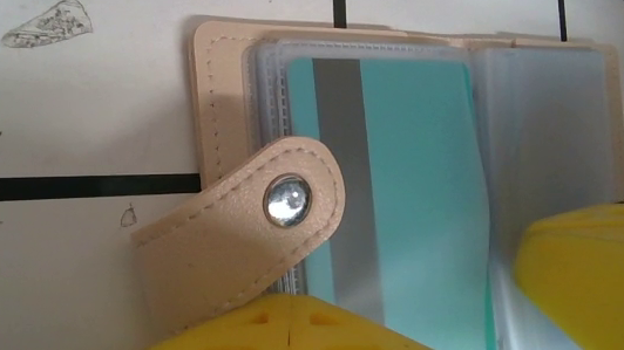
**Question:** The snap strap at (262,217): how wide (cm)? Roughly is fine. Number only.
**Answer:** 2

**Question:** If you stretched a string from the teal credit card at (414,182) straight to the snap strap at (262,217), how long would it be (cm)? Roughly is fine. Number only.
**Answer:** 4

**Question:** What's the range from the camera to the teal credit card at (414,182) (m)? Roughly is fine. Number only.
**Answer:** 0.11

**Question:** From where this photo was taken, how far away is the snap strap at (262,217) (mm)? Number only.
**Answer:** 83

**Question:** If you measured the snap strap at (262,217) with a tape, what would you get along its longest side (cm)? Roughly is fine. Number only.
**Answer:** 4

